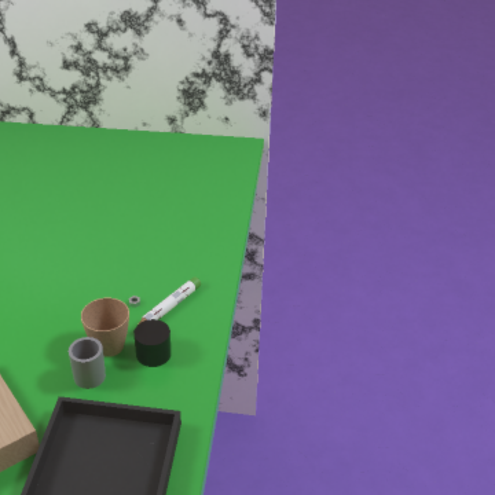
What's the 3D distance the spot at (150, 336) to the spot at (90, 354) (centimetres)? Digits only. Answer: 8.7
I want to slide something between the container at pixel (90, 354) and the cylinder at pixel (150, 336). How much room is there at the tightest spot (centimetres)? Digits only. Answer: 4.8
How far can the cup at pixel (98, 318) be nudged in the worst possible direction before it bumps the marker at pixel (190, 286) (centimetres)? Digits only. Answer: 1.6
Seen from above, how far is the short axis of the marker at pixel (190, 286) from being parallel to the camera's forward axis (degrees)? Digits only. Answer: 53
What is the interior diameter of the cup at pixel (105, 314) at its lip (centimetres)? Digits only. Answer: 6.4
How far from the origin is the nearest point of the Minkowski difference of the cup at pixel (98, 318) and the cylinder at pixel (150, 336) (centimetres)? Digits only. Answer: 1.0
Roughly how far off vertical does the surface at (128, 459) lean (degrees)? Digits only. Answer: 90
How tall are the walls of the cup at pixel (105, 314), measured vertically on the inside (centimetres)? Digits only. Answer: 6.1
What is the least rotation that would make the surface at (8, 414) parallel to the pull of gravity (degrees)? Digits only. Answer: 90
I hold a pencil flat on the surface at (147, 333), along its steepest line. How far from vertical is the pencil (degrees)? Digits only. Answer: 90
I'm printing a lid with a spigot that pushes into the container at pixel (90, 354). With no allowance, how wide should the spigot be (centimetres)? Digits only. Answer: 3.6
